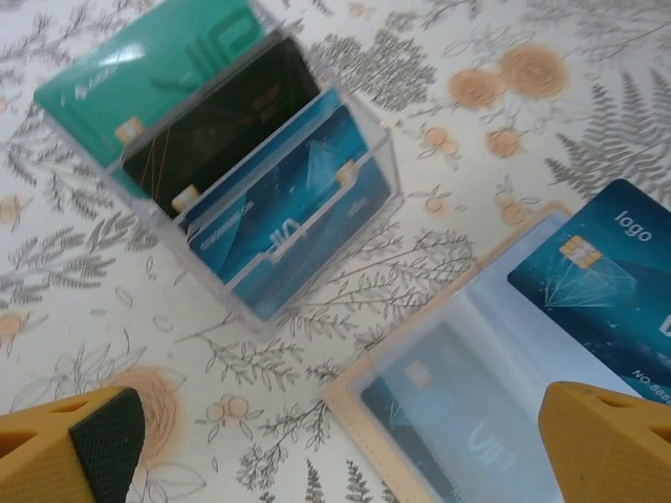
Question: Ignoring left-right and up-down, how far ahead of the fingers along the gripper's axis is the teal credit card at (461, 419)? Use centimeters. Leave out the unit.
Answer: 6.5

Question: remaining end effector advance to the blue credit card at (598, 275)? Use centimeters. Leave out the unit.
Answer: 5.7

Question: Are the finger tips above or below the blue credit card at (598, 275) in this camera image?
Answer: Below

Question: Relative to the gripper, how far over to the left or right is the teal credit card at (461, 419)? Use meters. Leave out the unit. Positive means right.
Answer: 0.056

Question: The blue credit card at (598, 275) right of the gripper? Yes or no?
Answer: Yes

